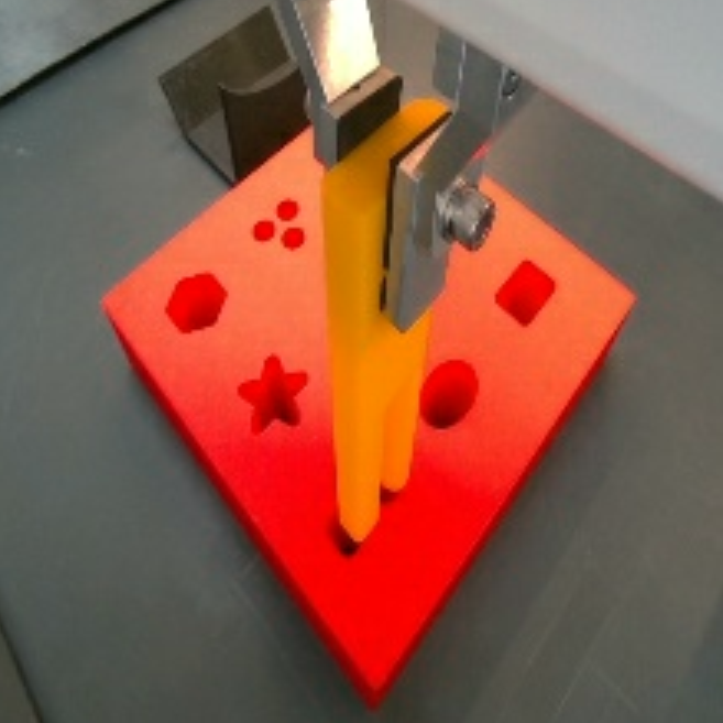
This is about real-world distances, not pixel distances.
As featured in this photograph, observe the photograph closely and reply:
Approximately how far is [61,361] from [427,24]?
1.366 feet

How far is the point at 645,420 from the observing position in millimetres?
334

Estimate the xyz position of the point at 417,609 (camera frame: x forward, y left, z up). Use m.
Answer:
(0.235, -0.026, -0.085)

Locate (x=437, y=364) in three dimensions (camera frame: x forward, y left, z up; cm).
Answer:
(29.1, -4.2, -0.2)

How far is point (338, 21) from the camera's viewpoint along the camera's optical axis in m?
0.117

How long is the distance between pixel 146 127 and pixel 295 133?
140 millimetres

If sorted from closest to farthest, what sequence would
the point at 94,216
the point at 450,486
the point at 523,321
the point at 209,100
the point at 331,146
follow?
the point at 331,146 < the point at 450,486 < the point at 523,321 < the point at 94,216 < the point at 209,100

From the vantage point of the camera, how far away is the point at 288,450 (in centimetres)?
26.7

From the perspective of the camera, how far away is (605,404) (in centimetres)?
33.9

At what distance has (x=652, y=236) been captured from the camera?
1.331ft

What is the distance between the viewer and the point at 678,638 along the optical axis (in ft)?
0.908

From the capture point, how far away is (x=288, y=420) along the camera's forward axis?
313 mm

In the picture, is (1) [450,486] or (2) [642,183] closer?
(1) [450,486]

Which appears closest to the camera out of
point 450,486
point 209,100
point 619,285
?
point 450,486

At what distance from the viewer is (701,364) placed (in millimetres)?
354

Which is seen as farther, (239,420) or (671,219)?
(671,219)

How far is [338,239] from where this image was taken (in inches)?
4.99

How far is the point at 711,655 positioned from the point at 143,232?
42.4 centimetres

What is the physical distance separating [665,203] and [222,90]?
1.155 ft

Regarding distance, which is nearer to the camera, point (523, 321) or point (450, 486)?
point (450, 486)

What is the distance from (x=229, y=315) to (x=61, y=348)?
14.0cm

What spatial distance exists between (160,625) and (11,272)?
246mm

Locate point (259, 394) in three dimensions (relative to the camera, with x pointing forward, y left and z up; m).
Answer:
(0.293, 0.058, -0.014)
